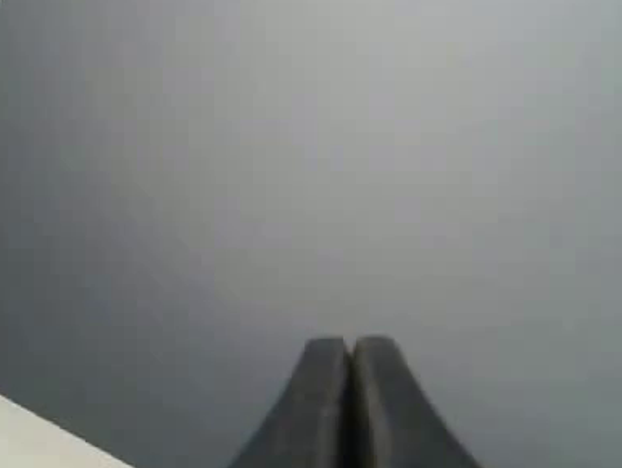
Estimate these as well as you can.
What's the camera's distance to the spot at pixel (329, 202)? Roughly 38.0 inches.
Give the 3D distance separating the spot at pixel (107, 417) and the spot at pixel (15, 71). About 17.0 inches, straight-line.
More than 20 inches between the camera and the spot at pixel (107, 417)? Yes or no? yes
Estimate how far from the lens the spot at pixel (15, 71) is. I'd estimate 37.8 inches.
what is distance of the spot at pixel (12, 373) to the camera It's roughly 39.1 inches from the lens.
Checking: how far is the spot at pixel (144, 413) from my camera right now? Depth: 39.3 inches.
